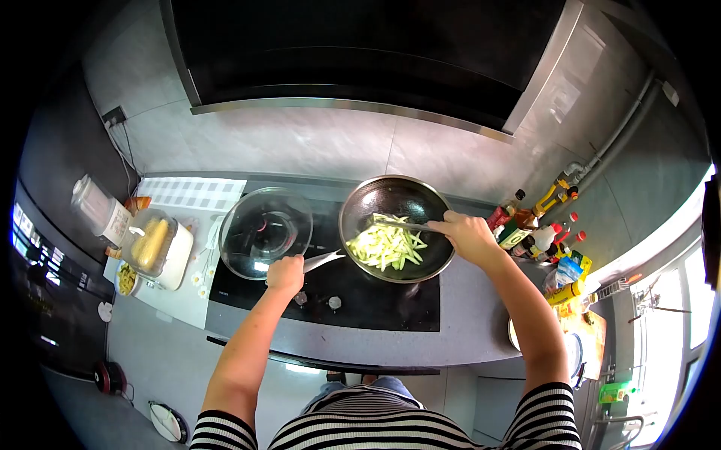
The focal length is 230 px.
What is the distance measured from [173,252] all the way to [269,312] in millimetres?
498

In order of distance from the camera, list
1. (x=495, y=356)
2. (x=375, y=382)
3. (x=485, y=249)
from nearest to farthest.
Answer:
1. (x=485, y=249)
2. (x=495, y=356)
3. (x=375, y=382)

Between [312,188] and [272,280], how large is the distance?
0.453 meters

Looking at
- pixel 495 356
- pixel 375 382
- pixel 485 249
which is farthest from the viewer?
pixel 375 382

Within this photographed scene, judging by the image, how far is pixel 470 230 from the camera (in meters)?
0.378

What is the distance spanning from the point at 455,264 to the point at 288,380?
1.247 m

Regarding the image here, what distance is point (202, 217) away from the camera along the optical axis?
2.393 ft

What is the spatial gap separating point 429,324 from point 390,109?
72.8cm

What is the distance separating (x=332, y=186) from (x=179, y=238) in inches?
23.40

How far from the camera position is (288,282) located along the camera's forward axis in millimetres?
451

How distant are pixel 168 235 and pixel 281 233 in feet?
1.348

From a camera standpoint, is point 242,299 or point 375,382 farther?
point 375,382

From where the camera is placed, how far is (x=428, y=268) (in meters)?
0.631

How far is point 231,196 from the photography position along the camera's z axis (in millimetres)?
805

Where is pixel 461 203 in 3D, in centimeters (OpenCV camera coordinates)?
(35.4, -11.6, 82.8)

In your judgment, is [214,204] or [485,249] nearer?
[485,249]

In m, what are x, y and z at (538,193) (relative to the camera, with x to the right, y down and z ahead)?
(0.697, -0.166, 0.756)

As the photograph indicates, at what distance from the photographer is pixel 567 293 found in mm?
547

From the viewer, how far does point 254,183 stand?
33.42 inches

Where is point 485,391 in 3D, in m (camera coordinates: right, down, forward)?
(0.784, 1.064, 1.132)

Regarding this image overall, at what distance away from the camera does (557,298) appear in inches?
23.22

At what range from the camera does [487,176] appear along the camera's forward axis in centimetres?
72.8

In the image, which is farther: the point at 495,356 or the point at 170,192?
the point at 170,192
